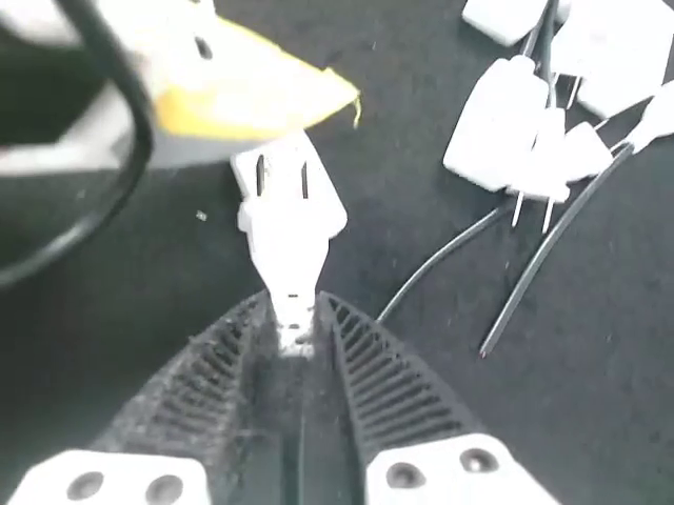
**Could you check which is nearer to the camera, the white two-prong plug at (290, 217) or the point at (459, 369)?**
The white two-prong plug at (290, 217)

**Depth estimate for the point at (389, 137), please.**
208 millimetres

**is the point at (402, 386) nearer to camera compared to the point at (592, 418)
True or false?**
True

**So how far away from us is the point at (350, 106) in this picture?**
205 millimetres

